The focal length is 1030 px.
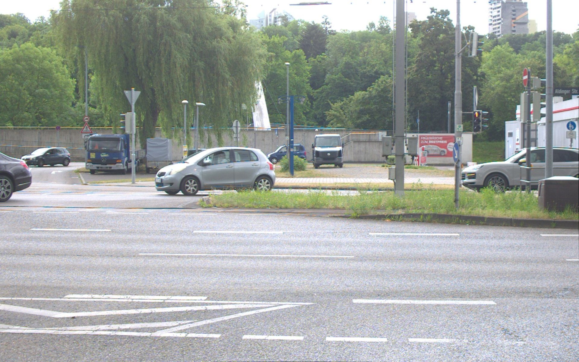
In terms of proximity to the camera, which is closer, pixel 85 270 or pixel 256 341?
pixel 256 341

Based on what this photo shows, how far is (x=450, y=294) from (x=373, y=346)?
3.35m

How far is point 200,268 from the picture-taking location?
44.0ft

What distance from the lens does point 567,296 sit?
11454mm

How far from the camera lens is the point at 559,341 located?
343 inches

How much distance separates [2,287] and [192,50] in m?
58.0

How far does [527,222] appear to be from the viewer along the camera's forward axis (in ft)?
62.5

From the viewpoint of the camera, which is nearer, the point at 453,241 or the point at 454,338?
the point at 454,338

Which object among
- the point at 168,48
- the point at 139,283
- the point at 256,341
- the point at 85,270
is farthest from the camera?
the point at 168,48

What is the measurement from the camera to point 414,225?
776 inches

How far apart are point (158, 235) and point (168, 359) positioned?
1020 cm

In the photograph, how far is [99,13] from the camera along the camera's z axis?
2663 inches

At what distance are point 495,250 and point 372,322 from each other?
6812 millimetres

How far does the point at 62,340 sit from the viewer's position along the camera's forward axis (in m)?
8.45

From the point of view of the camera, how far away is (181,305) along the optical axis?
10.5 metres

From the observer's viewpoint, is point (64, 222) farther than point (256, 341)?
Yes

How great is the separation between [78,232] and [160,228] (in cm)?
159

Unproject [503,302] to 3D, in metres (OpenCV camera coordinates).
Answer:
(2.30, 1.32, 11.00)

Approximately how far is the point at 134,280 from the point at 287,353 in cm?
468

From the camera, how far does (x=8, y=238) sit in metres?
16.8

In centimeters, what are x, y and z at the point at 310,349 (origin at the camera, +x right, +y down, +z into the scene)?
(18, 135, 819)

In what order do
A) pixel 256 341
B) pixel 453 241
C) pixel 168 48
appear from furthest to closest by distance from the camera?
pixel 168 48 → pixel 453 241 → pixel 256 341

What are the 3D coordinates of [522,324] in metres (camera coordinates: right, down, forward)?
(2.17, 1.35, 9.55)
